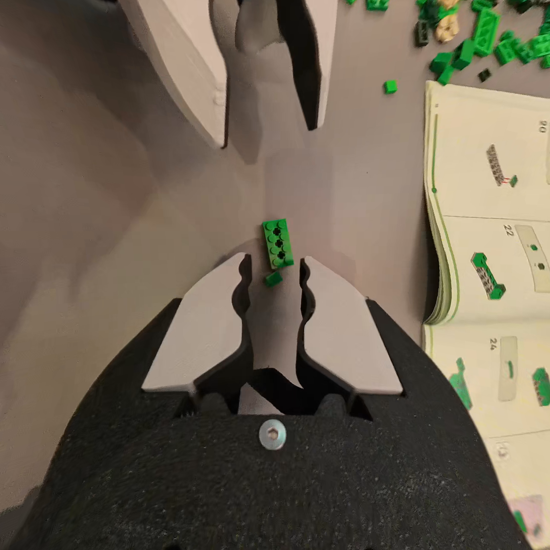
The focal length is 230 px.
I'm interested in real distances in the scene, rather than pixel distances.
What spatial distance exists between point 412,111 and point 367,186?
0.071 meters

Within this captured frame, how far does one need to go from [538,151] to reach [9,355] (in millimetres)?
420

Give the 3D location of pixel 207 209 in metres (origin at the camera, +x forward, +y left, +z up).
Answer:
(0.157, 0.046, 0.045)

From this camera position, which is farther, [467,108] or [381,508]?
[467,108]

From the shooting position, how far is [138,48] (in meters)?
0.147

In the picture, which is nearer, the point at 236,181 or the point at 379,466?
the point at 379,466

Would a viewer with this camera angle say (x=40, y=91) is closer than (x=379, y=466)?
No

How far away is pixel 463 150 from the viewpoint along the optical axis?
0.185 meters

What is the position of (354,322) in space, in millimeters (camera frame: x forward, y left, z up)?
(83, -29, -17)

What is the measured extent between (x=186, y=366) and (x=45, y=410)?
0.150m

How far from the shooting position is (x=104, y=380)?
0.063m

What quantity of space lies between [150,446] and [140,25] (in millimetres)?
112

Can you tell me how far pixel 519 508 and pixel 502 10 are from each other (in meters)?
0.418

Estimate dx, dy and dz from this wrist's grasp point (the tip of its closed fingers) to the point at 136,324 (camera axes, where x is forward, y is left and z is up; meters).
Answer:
(0.007, 0.091, -0.042)

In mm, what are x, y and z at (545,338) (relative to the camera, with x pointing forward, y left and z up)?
(199, -234, -55)

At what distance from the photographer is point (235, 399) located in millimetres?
161

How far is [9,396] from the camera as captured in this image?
0.458 ft

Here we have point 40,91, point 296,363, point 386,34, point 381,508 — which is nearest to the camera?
point 381,508

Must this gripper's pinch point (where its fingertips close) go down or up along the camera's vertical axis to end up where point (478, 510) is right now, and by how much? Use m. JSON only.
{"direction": "down", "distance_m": 0.053}

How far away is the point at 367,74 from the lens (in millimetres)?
173

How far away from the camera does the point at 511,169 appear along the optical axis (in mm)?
193

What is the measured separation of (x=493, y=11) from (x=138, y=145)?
30.0cm

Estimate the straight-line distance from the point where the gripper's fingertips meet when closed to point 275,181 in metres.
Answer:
0.060

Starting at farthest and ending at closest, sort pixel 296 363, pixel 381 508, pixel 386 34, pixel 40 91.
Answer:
pixel 386 34, pixel 40 91, pixel 296 363, pixel 381 508

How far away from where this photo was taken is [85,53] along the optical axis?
0.143 m

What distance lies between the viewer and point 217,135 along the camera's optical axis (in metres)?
0.087

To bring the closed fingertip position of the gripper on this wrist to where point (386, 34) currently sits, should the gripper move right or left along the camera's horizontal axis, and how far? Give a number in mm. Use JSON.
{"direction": "right", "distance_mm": 84}
